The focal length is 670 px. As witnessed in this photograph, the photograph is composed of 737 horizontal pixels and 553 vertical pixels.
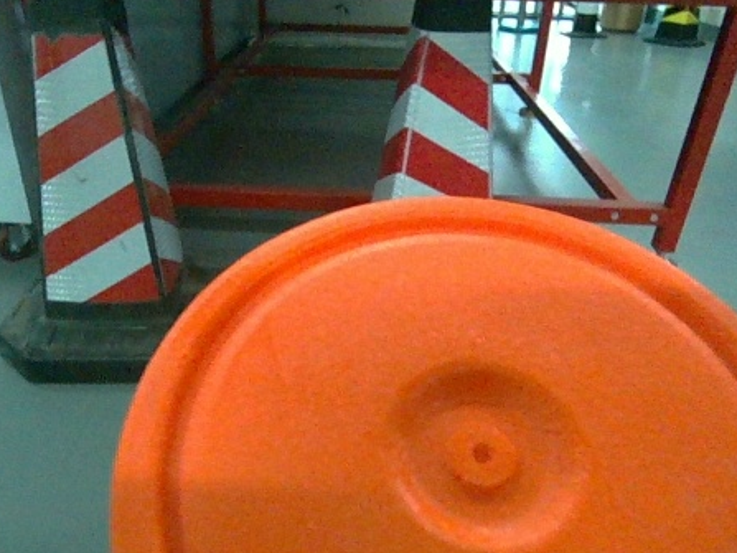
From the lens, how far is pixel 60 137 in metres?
0.944

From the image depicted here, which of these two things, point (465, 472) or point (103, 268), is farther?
point (103, 268)

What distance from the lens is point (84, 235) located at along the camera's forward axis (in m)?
1.000

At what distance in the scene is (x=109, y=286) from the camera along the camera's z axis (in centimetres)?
103.4

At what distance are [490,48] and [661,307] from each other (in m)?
0.981

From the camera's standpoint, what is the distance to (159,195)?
106.3cm

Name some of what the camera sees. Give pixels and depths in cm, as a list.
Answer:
- big orange round capacitor (487,454): 7.9 cm

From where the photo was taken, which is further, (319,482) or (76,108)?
(76,108)

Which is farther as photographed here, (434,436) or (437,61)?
(437,61)

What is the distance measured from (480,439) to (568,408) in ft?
0.037

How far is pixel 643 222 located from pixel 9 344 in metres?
1.244

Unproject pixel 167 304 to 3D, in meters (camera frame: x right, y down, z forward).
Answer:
(-0.330, 0.046, 1.070)

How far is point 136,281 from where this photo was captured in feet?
3.410

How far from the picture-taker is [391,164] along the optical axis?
3.451ft

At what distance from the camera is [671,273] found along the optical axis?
0.267 feet

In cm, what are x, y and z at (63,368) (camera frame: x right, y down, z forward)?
(-47.6, 14.4, 100.2)

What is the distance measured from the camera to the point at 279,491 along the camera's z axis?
0.262ft
